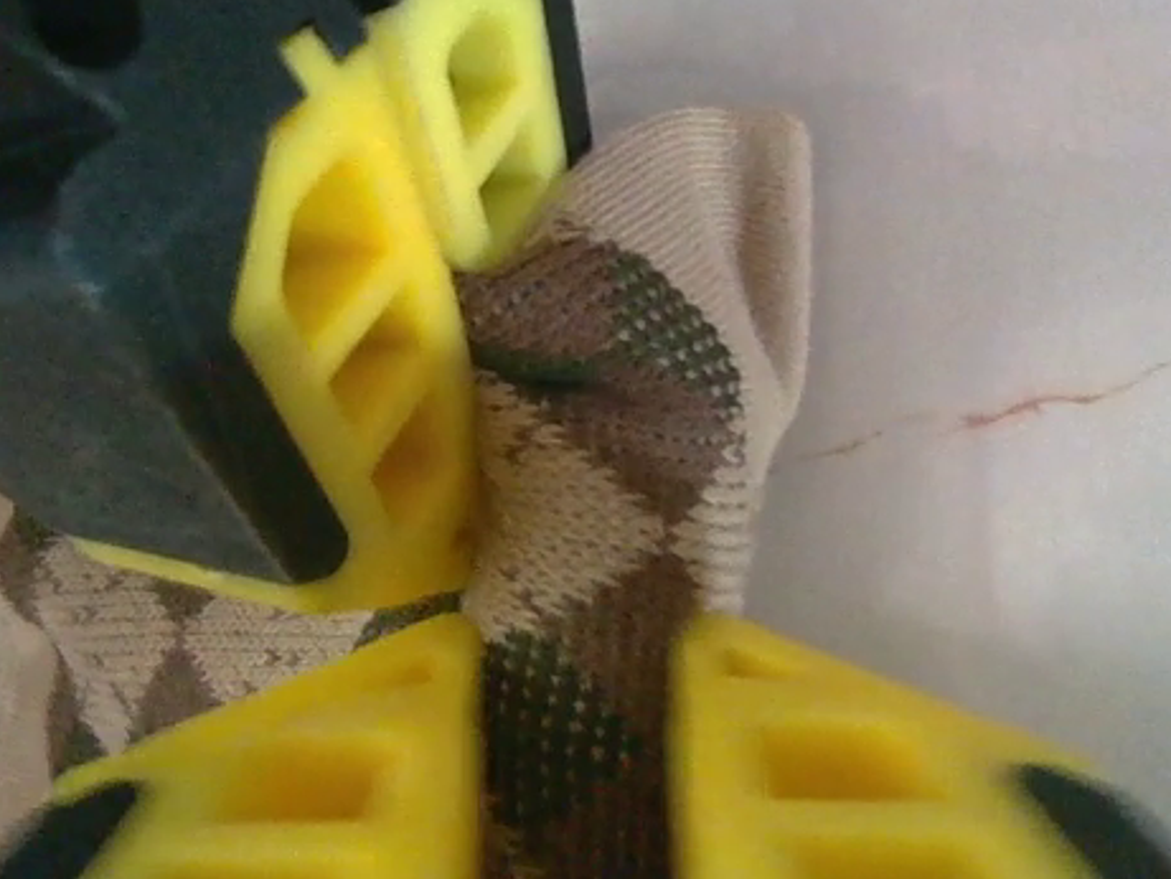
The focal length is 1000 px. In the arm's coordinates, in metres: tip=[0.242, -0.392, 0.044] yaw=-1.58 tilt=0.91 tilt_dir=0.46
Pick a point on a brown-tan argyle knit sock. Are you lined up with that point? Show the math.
Brown-tan argyle knit sock: at (638, 339)
Spot straight below the gripper: (579, 670)
Offset right in the image ~ 0.012 m
Offset up in the image ~ 0.028 m
Image right, in the arm's axes = (cos(yaw), sin(yaw)) = (cos(-1.58), sin(-1.58)) = (-0.009, -1.000)
Image up, in the arm's axes = (-sin(yaw), cos(yaw)) = (1.000, -0.009)
Move = offset right * image right + offset up * image up = 0.012 * (-0.009, -1.000) + 0.028 * (1.000, -0.009) = (0.028, -0.012) m
Target = tip + move = (0.242, -0.392) + (0.028, -0.012) = (0.270, -0.404) m
Length of the move = sqrt(0.028**2 + (-0.012)**2) = 0.030 m
Lined up (within 0.02 m)? 0.030 >= 0.02, so no
